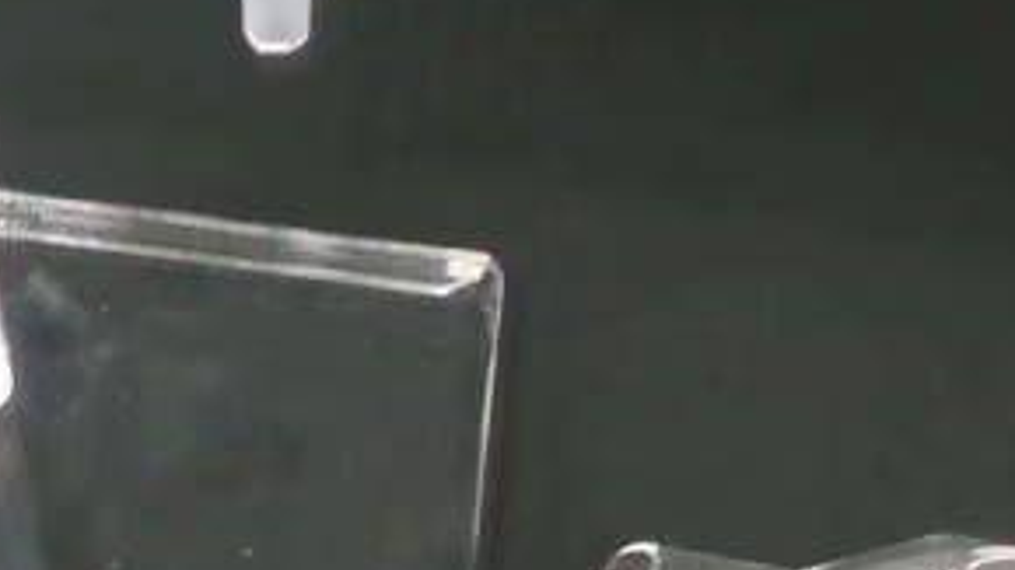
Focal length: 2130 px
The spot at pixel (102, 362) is 0 inches above the table.
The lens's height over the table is 14 inches.
